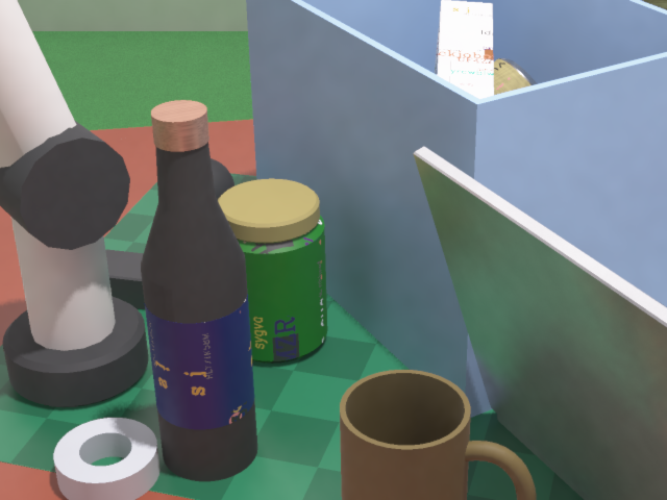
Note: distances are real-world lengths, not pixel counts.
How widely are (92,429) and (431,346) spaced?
22.5 centimetres

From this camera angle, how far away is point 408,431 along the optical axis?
65.0cm

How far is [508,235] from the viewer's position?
0.588 m

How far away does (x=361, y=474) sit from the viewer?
0.595 metres

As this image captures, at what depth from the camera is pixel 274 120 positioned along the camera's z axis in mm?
909

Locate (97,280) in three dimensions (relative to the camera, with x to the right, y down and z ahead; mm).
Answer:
(-155, 20, 774)

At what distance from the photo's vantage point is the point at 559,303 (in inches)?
22.70

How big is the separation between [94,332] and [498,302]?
286mm

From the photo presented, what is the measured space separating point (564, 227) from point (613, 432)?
0.559 feet

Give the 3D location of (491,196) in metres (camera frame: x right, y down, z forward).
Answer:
(0.079, -0.027, 0.592)

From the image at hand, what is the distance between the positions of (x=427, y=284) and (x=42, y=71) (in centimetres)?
27.4

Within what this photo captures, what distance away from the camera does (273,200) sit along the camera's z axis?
0.799 meters

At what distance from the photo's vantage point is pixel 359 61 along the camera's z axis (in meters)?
0.766

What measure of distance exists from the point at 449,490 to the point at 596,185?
23.6 cm

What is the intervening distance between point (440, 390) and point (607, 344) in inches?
4.22

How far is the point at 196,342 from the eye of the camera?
2.195 ft

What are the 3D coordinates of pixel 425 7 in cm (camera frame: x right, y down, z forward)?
(7.6, -20.0, 97.6)

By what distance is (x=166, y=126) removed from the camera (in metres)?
0.621
